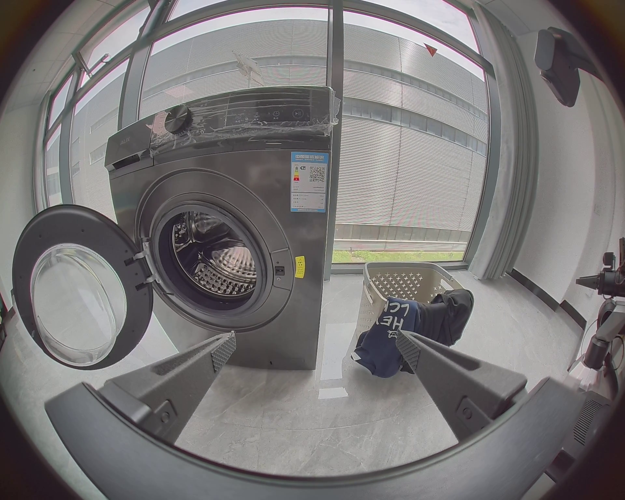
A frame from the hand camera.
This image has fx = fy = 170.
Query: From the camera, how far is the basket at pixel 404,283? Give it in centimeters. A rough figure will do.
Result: It's about 72 cm away.
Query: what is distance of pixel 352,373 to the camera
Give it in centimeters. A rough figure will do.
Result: Close to 57 cm.
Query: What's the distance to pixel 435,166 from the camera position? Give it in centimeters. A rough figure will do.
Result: About 102 cm.
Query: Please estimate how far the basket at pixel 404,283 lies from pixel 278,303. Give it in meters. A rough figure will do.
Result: Straight line: 0.59 m.
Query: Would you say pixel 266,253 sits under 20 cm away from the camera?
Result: Nope
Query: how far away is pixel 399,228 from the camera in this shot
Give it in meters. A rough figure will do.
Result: It's 1.22 m away.
